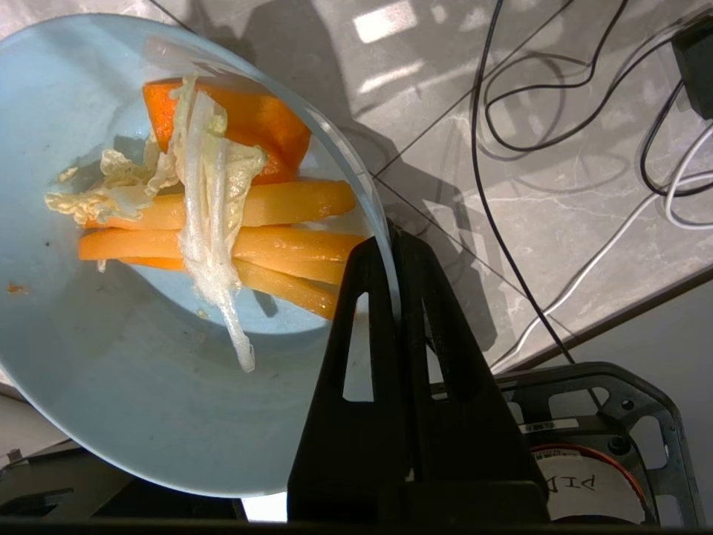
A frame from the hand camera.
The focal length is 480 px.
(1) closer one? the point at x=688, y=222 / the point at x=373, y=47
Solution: The point at x=373, y=47
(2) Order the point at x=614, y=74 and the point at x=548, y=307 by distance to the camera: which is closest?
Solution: The point at x=614, y=74
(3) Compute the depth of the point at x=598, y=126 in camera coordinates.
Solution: Roughly 62.5 cm
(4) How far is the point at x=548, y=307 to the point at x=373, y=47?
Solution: Roughly 56.2 cm
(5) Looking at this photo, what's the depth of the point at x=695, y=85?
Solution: Roughly 55.8 cm
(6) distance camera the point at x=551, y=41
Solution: Roughly 55.2 cm
